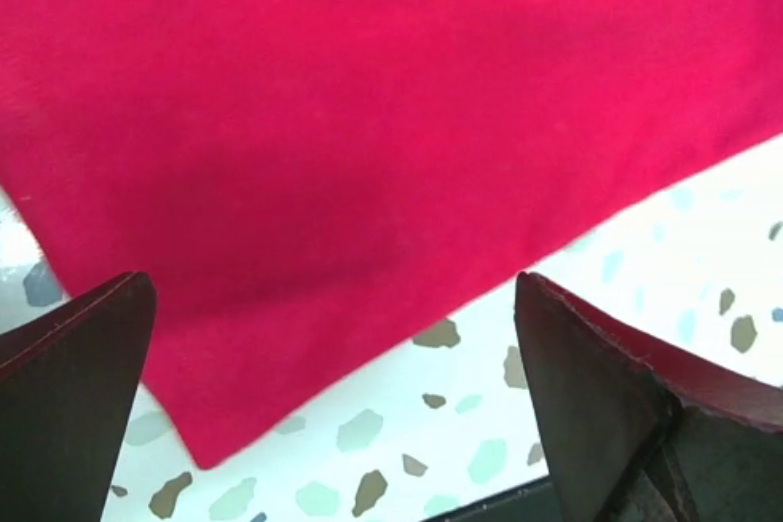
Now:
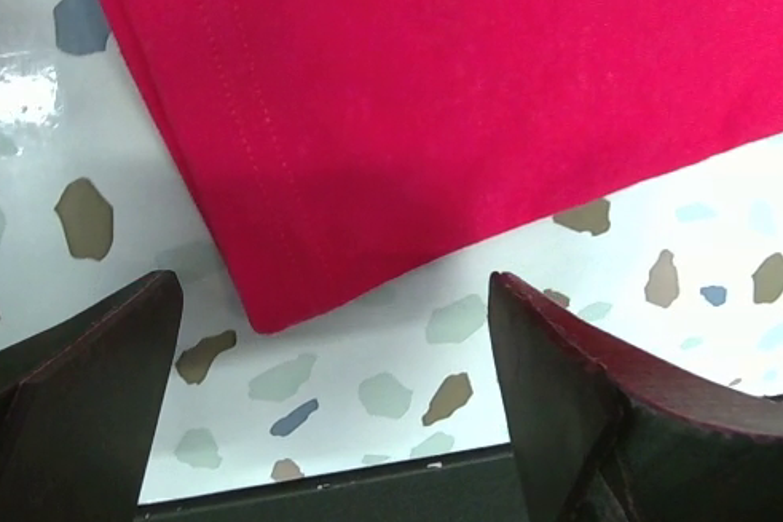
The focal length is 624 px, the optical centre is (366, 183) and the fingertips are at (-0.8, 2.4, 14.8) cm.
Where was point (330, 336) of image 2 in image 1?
[263, 461]
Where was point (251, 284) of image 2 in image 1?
[195, 433]
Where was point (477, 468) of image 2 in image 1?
out of view
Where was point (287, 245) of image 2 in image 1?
[216, 401]
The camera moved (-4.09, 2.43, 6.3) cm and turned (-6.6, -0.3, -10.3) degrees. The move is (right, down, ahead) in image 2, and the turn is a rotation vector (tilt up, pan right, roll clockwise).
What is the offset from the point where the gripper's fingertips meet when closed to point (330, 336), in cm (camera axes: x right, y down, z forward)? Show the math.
Same point in image 1: (263, 461)
Lens distortion: small
With the camera's turn undone = (263, 461) rotated by (6.6, 0.3, 10.3) degrees = (231, 358)
Shift in x = 231 - 330 = -99 px
Pixels from centre = 231 - 366 = -135 px
Depth = (focal length · move right - pixels from centre · move ahead) / shift = (624 · (-4.09) - (-135) · 6.3) / (-99) = (-2552.16 - (-850.5)) / (-99) = -1701.66 / (-99) = 17.2 cm
Right of the camera = (x - centre x) · depth / focal length = (330 - 366) · 17.2 / 624 = -1.0 cm
Down from the camera = (y - centre y) · depth / focal length = (336 - 183) · 17.2 / 624 = 4.2 cm
Offset = (right, down, depth) - fingertips = (-1.0, 4.2, 17.2) - (-0.8, 2.4, 14.8) = (-0.2, 1.8, 2.4) cm
Between the fingers? no
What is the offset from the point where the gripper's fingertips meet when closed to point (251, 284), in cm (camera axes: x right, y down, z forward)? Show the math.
Same point in image 1: (195, 433)
Lens distortion: small
With the camera's turn undone = (195, 433) rotated by (6.6, 0.3, 10.3) degrees = (170, 321)
Shift in x = 170 - 251 = -81 px
Pixels from centre = 170 - 366 = -196 px
Depth = (focal length · move right - pixels from centre · move ahead) / shift = (624 · (-4.09) - (-196) · 6.3) / (-81) = (-2552.16 - (-1234.8)) / (-81) = -1317.36 / (-81) = 16.3 cm
Right of the camera = (x - centre x) · depth / focal length = (251 - 366) · 16.3 / 624 = -3.0 cm
Down from the camera = (y - centre y) · depth / focal length = (284 - 183) · 16.3 / 624 = 2.6 cm
Offset = (right, down, depth) - fingertips = (-3.0, 2.6, 16.3) - (-0.8, 2.4, 14.8) = (-2.2, 0.2, 1.5) cm
Between the fingers? maybe
